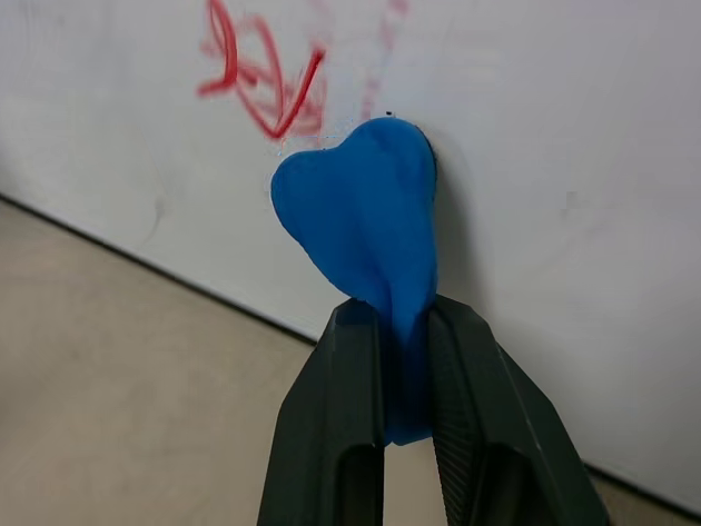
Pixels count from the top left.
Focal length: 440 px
**Less than 5 cm from the camera: is that where the point at (325,345) is? Return a boolean.**
false

**Which is closer to where the photo was taken from, the point at (649,333) or the point at (161,428)?**
point at (649,333)

**Guess how far the point at (571,192) is from the lens. [cm] Leave out the unit.**
9

**Roughly how far is the point at (649,333) from the point at (325,345) in the actual scene? [cm] Leave out the unit.**
8

**Estimate how far from the lens the point at (405,224) is. [cm] Leave out the unit.**
9

**What's the 3D distance the point at (405,224) to the point at (571,192)? [cm] Leave out the unit.**
4

**what depth is the point at (417,227) at
[cm] Leave out the unit.**
9

**Determine whether the point at (513,182) is positioned at a distance of less than 20 cm from the camera. Return a boolean.**
true

